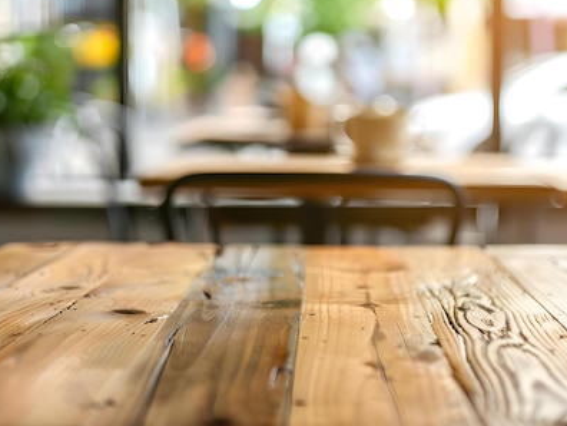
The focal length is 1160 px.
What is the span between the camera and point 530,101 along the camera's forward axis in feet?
16.7

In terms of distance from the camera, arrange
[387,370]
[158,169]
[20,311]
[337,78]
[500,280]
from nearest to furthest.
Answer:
[387,370], [20,311], [500,280], [158,169], [337,78]

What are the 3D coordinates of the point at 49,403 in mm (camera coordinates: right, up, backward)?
(-177, -144, -884)

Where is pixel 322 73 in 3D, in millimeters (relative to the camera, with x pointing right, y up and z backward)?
(204, 720, -6013)

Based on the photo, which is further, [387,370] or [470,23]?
[470,23]

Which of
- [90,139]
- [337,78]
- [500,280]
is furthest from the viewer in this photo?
[337,78]

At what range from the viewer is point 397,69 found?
5.79 meters

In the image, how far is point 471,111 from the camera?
5511mm

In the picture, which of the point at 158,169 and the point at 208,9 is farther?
the point at 208,9

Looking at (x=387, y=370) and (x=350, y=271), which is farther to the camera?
(x=350, y=271)

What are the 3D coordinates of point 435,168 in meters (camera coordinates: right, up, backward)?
(0.37, 0.11, -2.84)

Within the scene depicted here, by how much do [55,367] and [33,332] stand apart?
159 mm

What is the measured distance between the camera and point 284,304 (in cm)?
130

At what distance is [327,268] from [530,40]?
3384mm

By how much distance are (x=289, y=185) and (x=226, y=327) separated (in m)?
1.22

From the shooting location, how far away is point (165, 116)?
269 inches

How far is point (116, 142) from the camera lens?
475 cm

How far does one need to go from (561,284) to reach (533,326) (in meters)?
0.28

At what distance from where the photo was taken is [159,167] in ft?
9.64

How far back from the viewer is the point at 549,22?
481 centimetres

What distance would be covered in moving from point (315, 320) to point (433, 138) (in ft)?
9.33

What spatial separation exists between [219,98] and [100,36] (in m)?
2.32

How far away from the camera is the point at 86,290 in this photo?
1.41 metres
